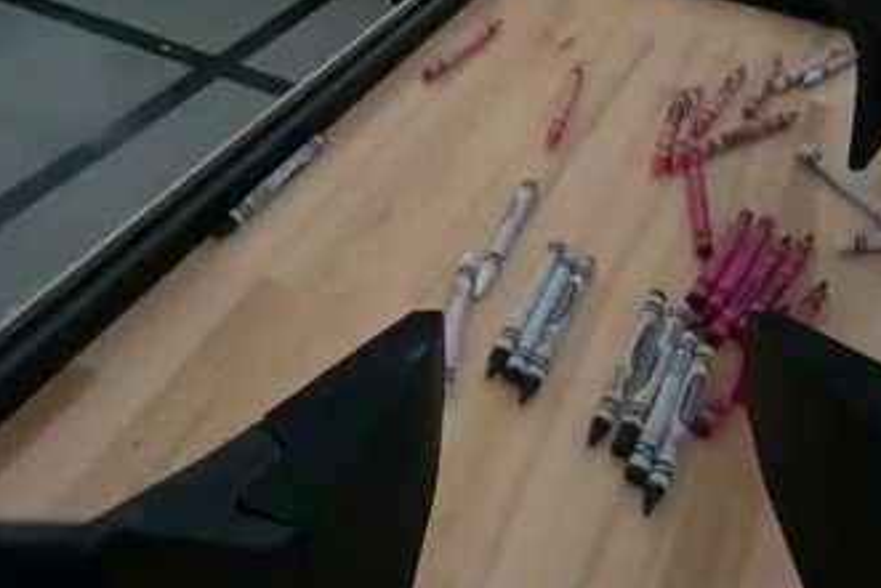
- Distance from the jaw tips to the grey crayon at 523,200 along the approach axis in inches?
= 12.7
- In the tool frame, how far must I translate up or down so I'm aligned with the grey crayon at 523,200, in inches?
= 3.7 down
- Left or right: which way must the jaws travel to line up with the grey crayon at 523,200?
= left
